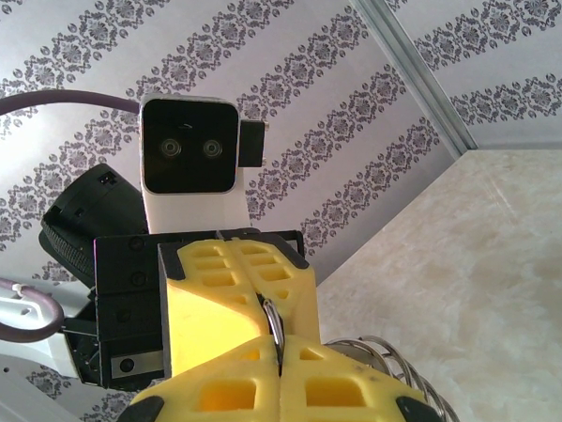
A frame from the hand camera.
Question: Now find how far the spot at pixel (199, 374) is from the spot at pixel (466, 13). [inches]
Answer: 26.4 inches.

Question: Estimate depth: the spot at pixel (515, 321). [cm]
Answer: 37.8 centimetres.

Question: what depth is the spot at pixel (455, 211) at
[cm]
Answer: 61.1 centimetres.

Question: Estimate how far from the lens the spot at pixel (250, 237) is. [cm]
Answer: 15.8 centimetres.

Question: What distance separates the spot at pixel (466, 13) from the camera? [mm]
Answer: 568 millimetres.

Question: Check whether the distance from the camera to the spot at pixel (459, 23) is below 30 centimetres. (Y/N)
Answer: N.

